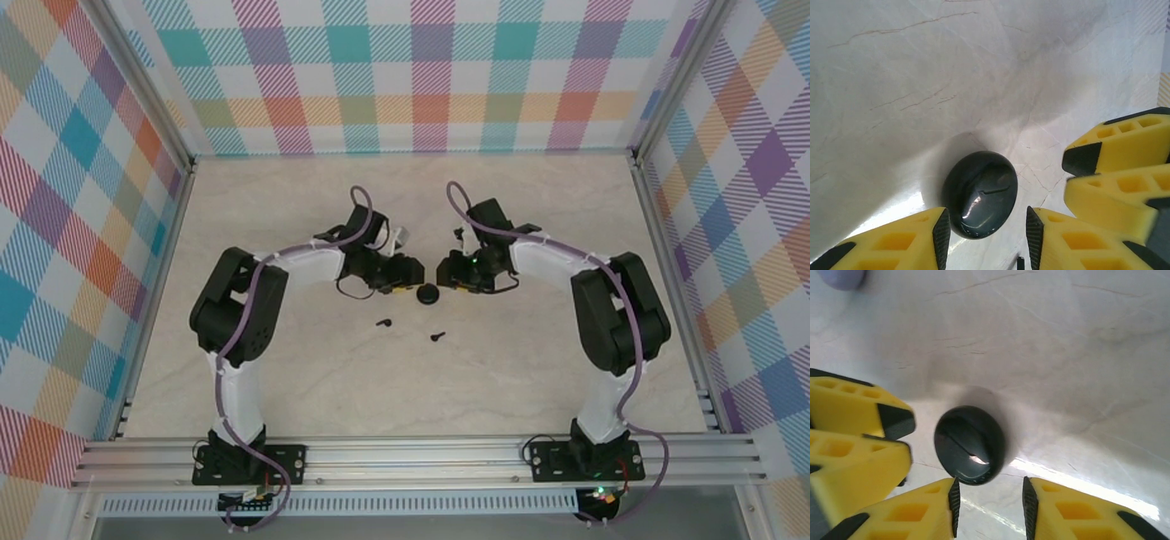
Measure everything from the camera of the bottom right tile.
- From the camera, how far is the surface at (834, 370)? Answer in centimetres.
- ~22.8 cm.
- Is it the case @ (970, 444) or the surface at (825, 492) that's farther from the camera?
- The case @ (970, 444).
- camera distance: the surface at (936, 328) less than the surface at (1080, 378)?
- No.
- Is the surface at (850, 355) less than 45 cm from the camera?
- Yes.
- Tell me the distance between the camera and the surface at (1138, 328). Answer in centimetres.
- ~8.7 cm.
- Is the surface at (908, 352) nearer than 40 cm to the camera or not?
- Yes.
